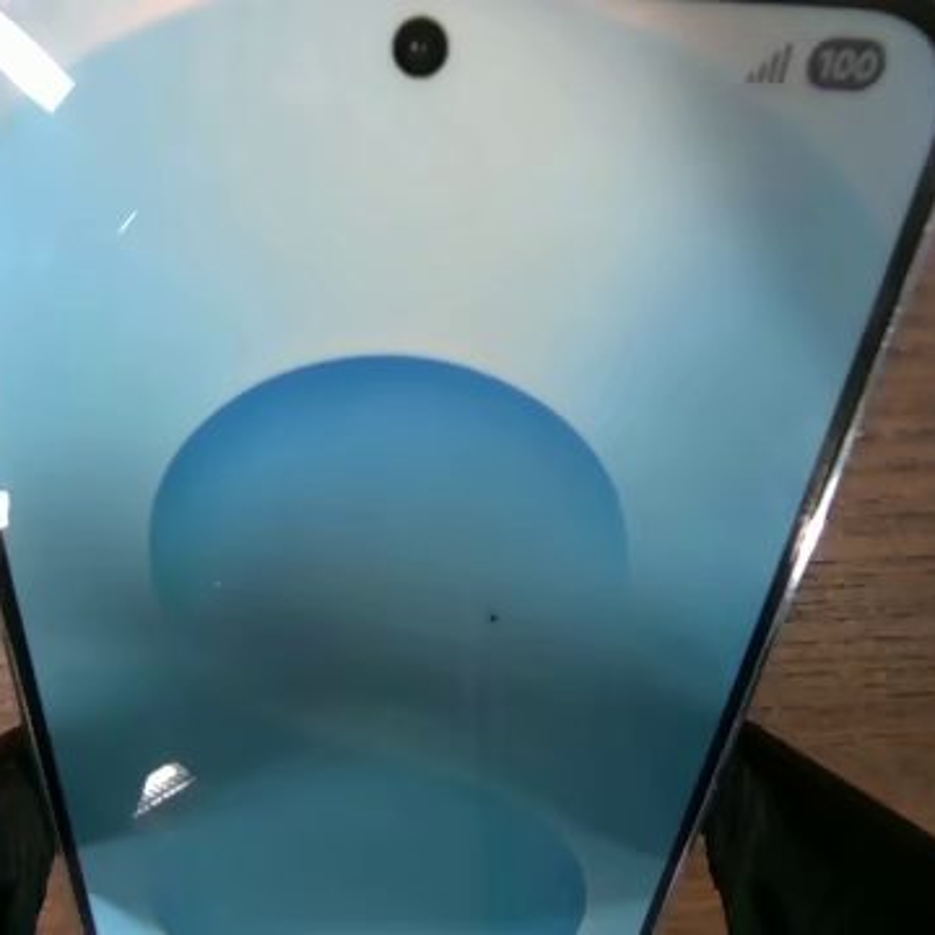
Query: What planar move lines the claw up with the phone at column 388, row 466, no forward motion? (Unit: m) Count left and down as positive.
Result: (-0.001, -0.042)
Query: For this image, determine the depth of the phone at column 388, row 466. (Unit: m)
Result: 0.070
